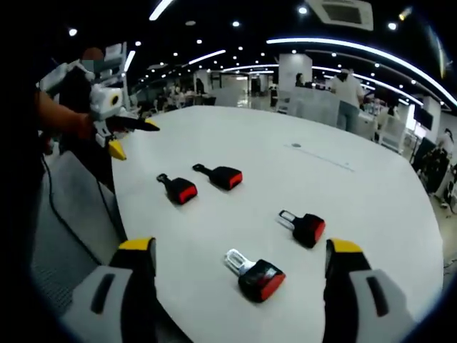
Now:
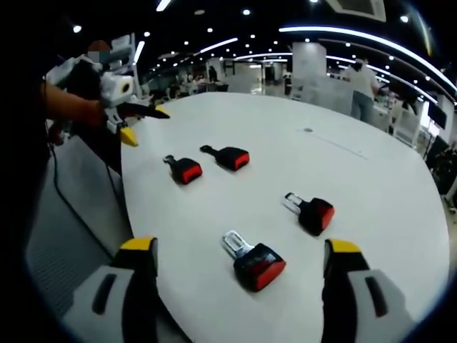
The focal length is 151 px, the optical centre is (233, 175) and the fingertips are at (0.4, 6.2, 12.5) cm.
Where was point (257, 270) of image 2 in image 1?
[260, 284]
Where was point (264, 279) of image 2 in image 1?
[267, 290]
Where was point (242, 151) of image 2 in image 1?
[235, 170]
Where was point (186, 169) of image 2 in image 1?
[181, 190]
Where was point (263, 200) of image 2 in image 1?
[259, 218]
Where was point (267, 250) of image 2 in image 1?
[267, 265]
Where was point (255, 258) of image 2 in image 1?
[258, 273]
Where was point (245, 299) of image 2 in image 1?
[250, 309]
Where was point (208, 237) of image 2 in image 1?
[210, 256]
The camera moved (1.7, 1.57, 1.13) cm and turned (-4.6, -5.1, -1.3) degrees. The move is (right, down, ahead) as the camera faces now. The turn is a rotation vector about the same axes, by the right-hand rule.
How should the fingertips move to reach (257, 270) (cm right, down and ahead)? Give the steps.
Same point in image 1: (260, 284)
Lens distortion: too large to triangulate
Depth ≈ 13.8 cm
Right of the camera ≈ 2.5 cm
Down from the camera ≈ 10.2 cm
From the fingertips = (right, down, depth) - fingertips = (2.5, 10.2, 13.8) - (0.4, 6.2, 12.5) = (2.1, 4.0, 1.3) cm
Is that point where the fingertips would close? no
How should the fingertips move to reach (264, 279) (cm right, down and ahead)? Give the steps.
Same point in image 1: (267, 290)
Lens distortion: too large to triangulate
Depth ≈ 13.3 cm
Right of the camera ≈ 3.3 cm
Down from the camera ≈ 11.1 cm
From the fingertips = (right, down, depth) - fingertips = (3.3, 11.1, 13.3) - (0.4, 6.2, 12.5) = (2.9, 4.9, 0.8) cm
Is that point where the fingertips would close? no
